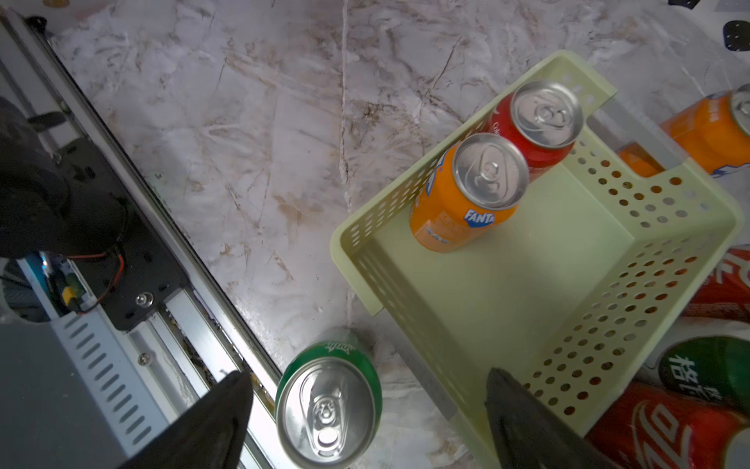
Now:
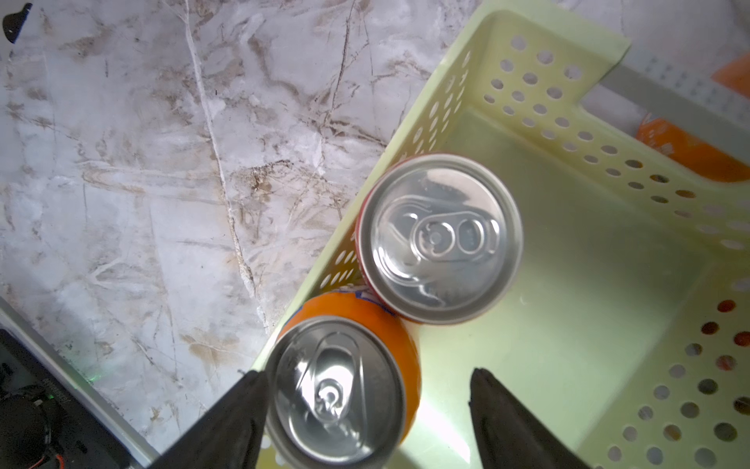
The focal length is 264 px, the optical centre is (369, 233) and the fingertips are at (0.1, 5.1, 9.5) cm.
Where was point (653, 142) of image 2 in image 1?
[622, 154]
